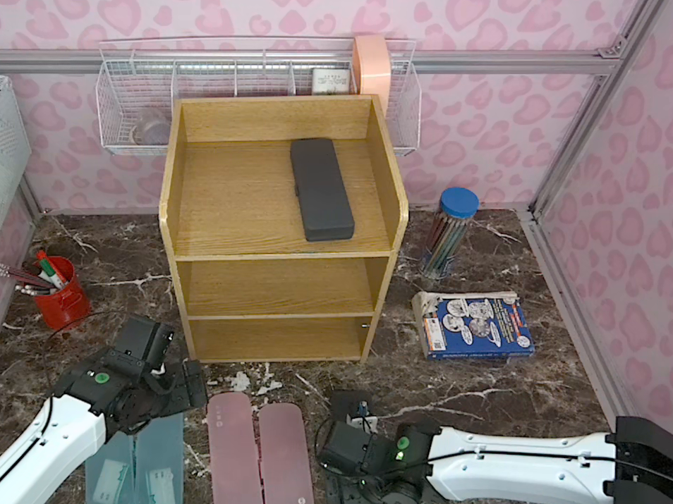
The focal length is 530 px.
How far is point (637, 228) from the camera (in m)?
0.975
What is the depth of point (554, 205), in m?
1.231
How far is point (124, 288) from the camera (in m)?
1.105
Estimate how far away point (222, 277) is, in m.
0.901
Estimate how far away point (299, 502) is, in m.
0.809
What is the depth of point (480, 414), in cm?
91.6
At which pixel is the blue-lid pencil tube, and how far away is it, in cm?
(459, 205), 96.4 cm
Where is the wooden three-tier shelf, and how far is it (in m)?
(255, 290), 0.886 m
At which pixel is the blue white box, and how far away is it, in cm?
(450, 324), 100.1 cm
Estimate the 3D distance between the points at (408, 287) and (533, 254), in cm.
30.4
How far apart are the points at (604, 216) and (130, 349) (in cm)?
96.4
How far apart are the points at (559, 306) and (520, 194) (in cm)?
30.8
